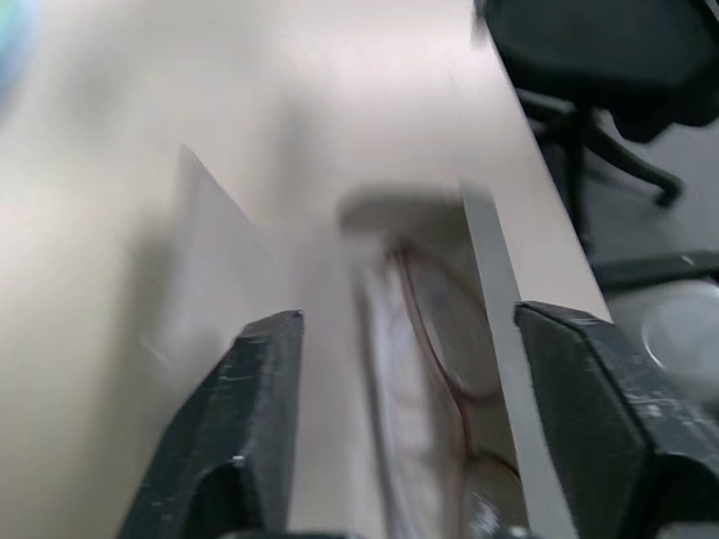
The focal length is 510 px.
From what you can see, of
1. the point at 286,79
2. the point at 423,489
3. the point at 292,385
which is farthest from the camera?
the point at 286,79

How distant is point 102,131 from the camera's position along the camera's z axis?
0.21 meters

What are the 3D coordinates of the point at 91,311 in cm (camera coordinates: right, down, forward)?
(-9.5, 1.5, 17.6)

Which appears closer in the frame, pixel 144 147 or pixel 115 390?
pixel 115 390

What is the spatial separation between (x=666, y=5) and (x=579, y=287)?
38.13 inches

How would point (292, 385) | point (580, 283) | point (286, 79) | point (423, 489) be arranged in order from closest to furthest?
point (292, 385)
point (423, 489)
point (580, 283)
point (286, 79)

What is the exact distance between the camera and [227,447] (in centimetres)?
6.2

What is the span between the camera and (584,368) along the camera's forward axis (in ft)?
0.25

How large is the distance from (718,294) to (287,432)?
324 millimetres

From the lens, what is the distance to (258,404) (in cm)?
6.8

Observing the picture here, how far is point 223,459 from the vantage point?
0.200 feet

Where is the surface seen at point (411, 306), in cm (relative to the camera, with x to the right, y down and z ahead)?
(1.8, 1.3, 17.7)

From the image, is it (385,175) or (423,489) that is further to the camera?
(385,175)

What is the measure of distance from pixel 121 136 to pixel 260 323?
6.24 inches

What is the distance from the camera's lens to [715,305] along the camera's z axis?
11.89 inches

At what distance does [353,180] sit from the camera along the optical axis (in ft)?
0.68

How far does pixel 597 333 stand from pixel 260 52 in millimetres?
218

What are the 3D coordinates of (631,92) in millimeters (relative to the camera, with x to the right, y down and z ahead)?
(440, -287, 801)

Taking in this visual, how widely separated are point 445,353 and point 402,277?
3.2 centimetres

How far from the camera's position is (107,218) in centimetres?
19.3

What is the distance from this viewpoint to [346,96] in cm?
23.5

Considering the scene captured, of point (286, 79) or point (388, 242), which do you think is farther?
point (286, 79)
